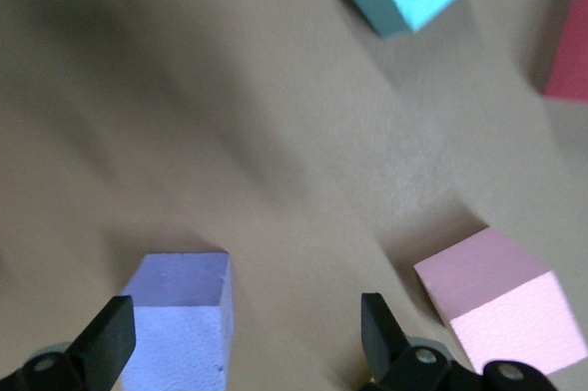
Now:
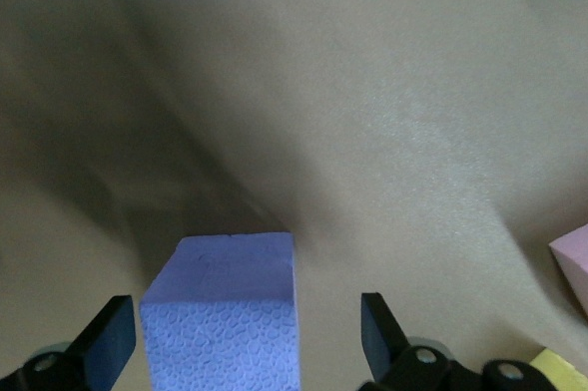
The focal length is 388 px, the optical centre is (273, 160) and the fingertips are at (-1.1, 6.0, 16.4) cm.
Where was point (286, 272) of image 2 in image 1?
[216, 286]
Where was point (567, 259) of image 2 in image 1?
[427, 278]
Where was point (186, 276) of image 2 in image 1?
[146, 286]
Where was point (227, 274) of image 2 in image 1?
[176, 286]
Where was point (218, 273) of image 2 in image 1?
[170, 285]
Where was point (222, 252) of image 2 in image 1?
[174, 268]
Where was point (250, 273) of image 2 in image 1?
[191, 286]
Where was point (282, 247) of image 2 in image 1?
[219, 265]
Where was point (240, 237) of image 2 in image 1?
[189, 256]
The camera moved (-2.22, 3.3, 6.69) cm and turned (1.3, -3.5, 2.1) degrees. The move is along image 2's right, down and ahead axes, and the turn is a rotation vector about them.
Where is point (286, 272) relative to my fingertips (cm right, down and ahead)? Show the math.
Match in image 1: (216, 286)
Lens distortion: small
Without the rotation = (216, 286) rotated by (-1.3, 3.5, -2.1) degrees = (244, 296)
Disparity in x = 244 - 286 = -42 px
Pixels from centre = 244 - 273 = -29 px
Depth = (focal length × move right - pixels from centre × move ahead) / disparity = (388 × (-2.22) - (-29) × 6.69) / (-42) = (-861.36 - (-194.01)) / (-42) = -667.35 / (-42) = 15.9 cm
Right of the camera = (x - centre x) × depth / focal length = (286 - 273) × 15.9 / 388 = 0.5 cm
Down from the camera = (y - centre y) × depth / focal length = (272 - 160) × 15.9 / 388 = 4.6 cm
From the fingertips = (right, down, depth) - fingertips = (0.5, 4.6, 15.9) - (-1.1, 6.0, 16.4) = (1.6, -1.4, -0.5) cm
Between the fingers? maybe
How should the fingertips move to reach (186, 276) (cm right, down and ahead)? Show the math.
Match in image 1: (146, 286)
Lens distortion: small
Without the rotation = (146, 286) rotated by (-1.3, 3.5, -2.1) degrees = (176, 298)
Disparity in y = 298 - 276 = 22 px
Pixels from centre = 298 - 160 = 138 px
Depth = (focal length × move down - pixels from centre × move ahead) / disparity = (388 × 3.3 - 138 × 6.69) / 22 = (1280.4 - 923.22) / 22 = 357.18 / 22 = 16.2 cm
Right of the camera = (x - centre x) × depth / focal length = (186 - 273) × 16.2 / 388 = -3.6 cm
Down from the camera = (y - centre y) × depth / focal length = (276 - 160) × 16.2 / 388 = 4.8 cm
From the fingertips = (right, down, depth) - fingertips = (-3.6, 4.8, 16.2) - (-1.1, 6.0, 16.4) = (-2.5, -1.2, -0.2) cm
Between the fingers? maybe
